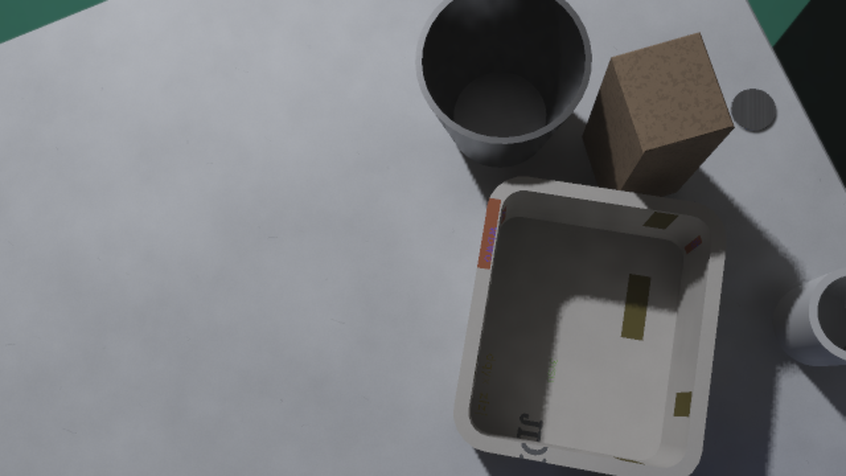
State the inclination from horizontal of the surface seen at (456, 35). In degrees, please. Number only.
82

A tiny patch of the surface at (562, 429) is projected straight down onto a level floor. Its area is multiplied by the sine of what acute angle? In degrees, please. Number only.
90

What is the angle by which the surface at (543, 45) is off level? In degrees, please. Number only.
82

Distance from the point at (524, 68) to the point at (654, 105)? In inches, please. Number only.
4.9

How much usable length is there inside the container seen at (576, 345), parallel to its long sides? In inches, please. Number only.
4.5

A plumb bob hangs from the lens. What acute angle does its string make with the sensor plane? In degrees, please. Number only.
79

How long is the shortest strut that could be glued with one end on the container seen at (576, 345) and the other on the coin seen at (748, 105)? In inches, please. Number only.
2.7

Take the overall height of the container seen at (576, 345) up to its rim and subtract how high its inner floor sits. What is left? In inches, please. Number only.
2.3

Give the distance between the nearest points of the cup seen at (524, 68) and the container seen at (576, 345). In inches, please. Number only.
0.5

